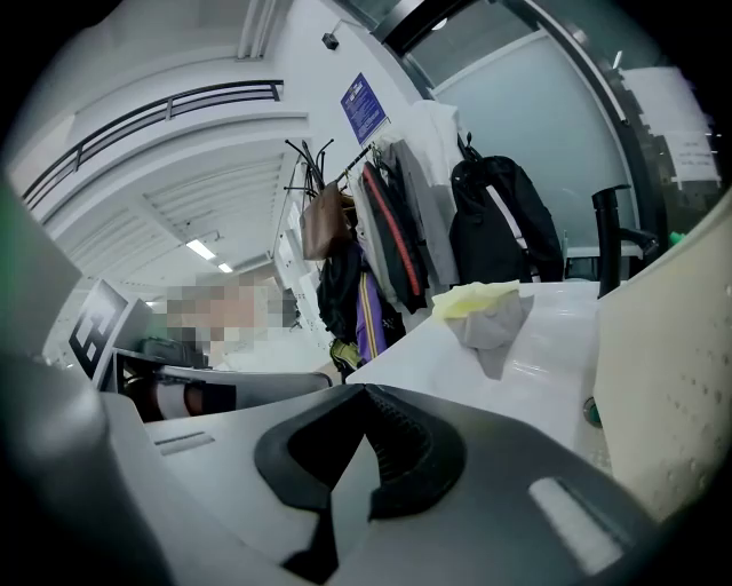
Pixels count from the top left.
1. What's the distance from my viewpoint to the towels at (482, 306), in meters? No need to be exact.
0.30
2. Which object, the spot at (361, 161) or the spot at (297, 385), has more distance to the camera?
spot at (361, 161)
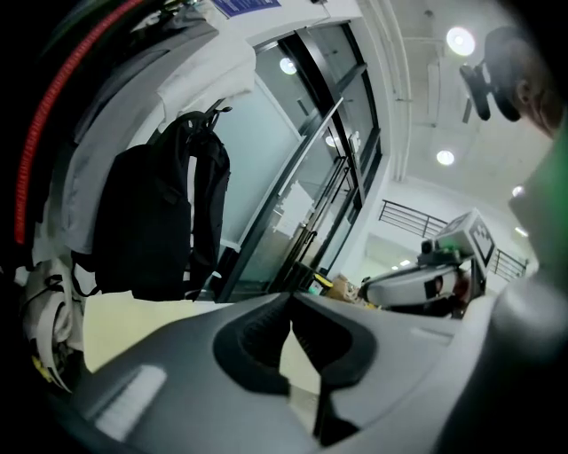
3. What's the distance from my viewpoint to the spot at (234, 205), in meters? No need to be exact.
1.02
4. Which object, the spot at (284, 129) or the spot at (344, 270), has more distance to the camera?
spot at (344, 270)
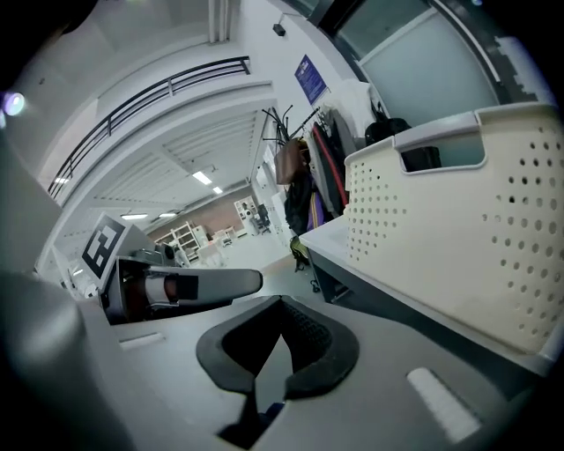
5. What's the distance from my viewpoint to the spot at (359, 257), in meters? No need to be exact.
0.14
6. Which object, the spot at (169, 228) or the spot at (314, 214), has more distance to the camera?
spot at (169, 228)
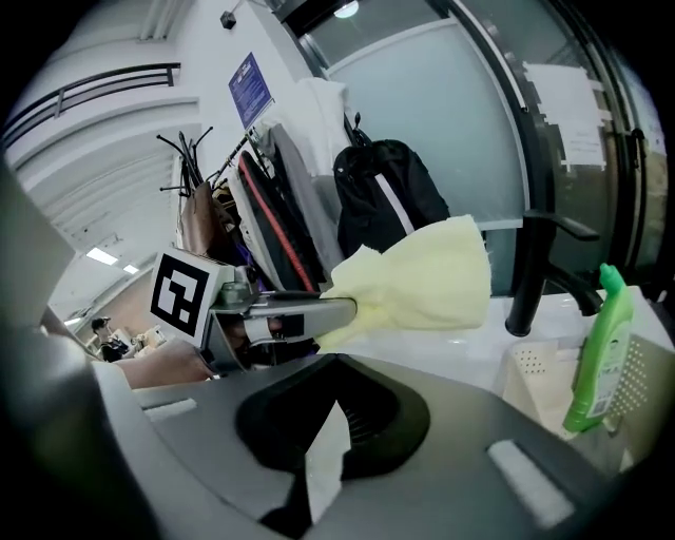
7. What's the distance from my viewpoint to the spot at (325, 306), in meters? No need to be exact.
0.14
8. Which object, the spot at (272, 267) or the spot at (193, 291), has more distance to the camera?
spot at (272, 267)
